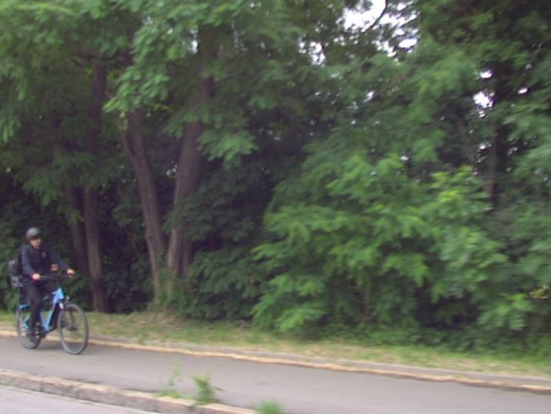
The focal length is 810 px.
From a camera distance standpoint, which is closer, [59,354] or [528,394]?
[528,394]

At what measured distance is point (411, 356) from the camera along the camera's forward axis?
31.2 feet

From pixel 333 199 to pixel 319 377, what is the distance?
3022 millimetres

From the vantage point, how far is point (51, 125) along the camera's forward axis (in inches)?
717

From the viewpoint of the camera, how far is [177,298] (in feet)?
45.4

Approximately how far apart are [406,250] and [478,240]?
1.42 meters

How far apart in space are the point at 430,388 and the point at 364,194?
2.86m

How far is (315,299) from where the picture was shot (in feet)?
36.1

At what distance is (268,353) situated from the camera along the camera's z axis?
1051 centimetres

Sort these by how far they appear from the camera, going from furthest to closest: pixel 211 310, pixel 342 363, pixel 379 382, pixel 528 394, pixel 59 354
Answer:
pixel 211 310
pixel 59 354
pixel 342 363
pixel 379 382
pixel 528 394

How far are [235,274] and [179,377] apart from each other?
356 cm

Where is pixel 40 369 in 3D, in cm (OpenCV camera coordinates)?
(-321, 214, 1076)

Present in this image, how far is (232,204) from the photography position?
13932mm

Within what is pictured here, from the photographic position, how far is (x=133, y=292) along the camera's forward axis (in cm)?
1801

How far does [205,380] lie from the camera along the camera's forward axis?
9.25 meters

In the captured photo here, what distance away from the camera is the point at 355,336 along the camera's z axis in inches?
449

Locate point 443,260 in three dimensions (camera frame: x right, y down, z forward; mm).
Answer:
(2185, 689, 10650)

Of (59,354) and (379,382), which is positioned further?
(59,354)

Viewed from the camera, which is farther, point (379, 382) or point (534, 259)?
point (534, 259)

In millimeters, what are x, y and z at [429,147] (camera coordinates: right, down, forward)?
(2022, -764, 10885)

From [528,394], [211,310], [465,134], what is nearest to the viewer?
[528,394]

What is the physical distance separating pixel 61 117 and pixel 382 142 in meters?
8.42

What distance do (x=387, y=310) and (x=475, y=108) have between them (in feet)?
12.9
